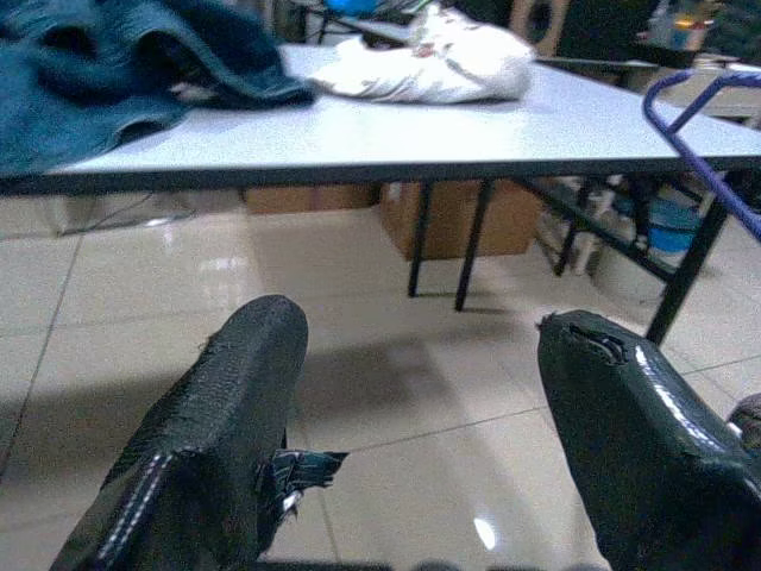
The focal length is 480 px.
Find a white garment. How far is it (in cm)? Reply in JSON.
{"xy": [458, 58], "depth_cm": 61.4}
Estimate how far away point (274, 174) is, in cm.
37.8
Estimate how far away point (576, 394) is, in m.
0.085
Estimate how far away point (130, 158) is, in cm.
35.8
